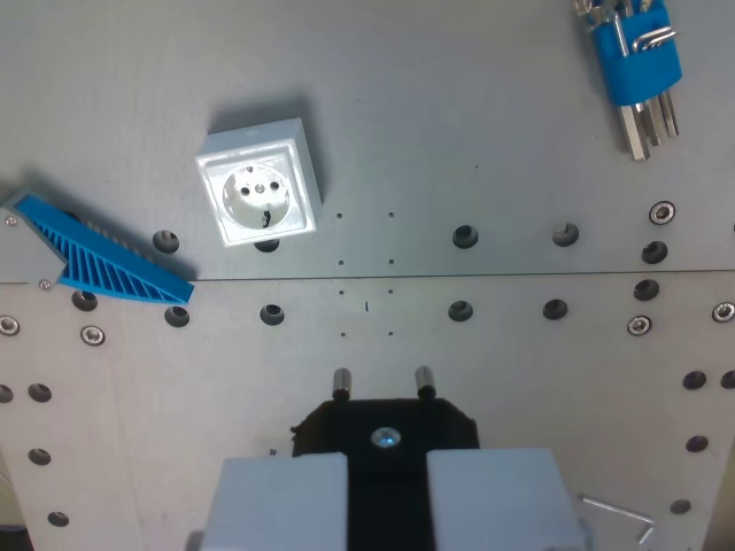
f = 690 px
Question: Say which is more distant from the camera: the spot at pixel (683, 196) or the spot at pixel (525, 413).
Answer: As for the spot at pixel (683, 196) and the spot at pixel (525, 413), the farther away is the spot at pixel (525, 413).

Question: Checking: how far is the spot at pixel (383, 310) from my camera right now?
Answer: The spot at pixel (383, 310) is at a depth of 52.0 centimetres.

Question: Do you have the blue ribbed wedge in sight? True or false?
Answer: True

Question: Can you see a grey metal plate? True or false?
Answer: True

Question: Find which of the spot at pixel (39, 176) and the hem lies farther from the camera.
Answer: I can't see the hem here.

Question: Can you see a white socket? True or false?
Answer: True

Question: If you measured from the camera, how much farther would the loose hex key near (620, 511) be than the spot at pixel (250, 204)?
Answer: The range offset of the loose hex key near (620, 511) beyond the spot at pixel (250, 204) is 17.5 centimetres.

